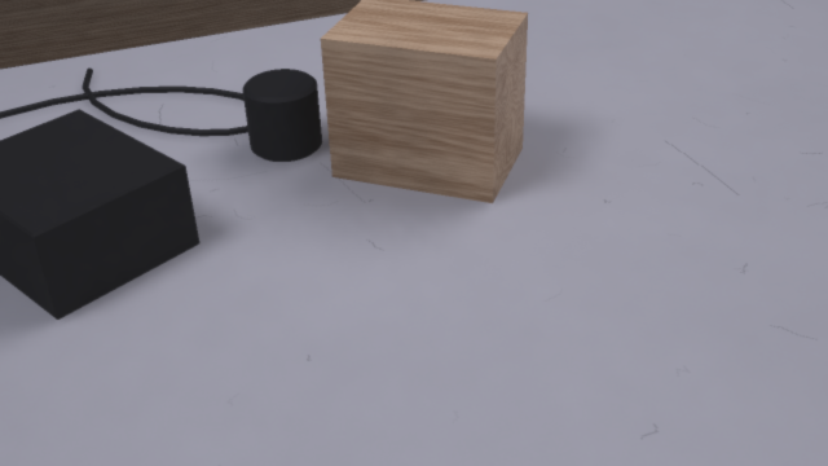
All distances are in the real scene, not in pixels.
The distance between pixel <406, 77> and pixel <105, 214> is 0.115 meters.
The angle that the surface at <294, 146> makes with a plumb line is 0°.
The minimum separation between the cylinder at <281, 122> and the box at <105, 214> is 0.054 meters.
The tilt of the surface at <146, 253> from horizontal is 90°.
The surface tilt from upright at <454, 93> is 0°.
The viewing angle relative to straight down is 56°.
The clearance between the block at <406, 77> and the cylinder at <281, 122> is 0.014 meters.
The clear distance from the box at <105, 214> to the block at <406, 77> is 0.063 meters.
